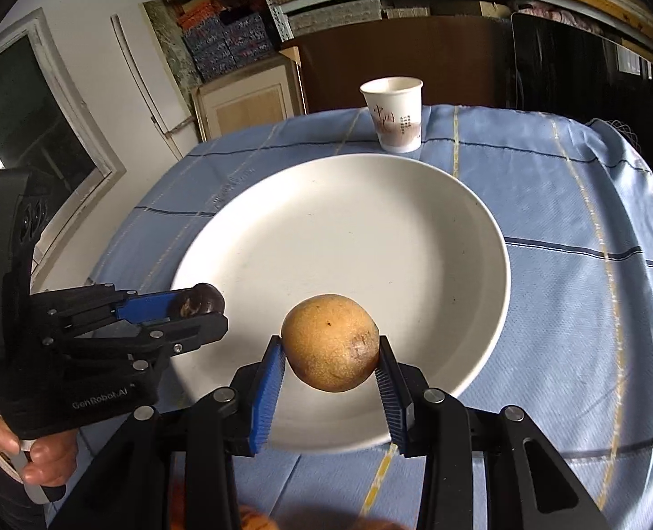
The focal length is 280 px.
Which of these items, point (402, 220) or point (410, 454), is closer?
point (410, 454)

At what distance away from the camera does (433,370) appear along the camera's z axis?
135 millimetres

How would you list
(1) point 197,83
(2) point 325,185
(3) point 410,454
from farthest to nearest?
(1) point 197,83 → (2) point 325,185 → (3) point 410,454

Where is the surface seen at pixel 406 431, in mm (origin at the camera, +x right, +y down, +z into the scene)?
(22, 46, 64)

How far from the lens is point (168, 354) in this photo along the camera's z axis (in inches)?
4.55

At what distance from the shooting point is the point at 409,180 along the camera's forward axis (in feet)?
0.761

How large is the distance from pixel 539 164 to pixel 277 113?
1132mm

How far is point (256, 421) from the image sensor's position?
6.7 centimetres

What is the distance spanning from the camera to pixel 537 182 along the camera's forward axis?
0.223 m

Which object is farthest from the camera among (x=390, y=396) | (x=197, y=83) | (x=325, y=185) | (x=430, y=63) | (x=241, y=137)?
(x=197, y=83)

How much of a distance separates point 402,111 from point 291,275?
21.5 cm

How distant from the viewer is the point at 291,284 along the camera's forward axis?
220 millimetres

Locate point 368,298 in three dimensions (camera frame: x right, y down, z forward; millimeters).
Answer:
(30, 23, 194)

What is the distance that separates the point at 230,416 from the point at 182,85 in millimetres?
1676

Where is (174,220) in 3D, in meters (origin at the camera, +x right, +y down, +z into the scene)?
(-0.226, -0.068, 0.364)

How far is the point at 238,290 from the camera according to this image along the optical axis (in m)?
0.230

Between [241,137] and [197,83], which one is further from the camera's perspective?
[197,83]

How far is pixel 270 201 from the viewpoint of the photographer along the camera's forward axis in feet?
0.893

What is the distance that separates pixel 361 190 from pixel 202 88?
4.697ft

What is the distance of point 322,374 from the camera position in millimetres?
101

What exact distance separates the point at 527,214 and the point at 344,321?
21.2cm

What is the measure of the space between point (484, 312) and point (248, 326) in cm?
16.5

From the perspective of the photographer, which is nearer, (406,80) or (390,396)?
(390,396)
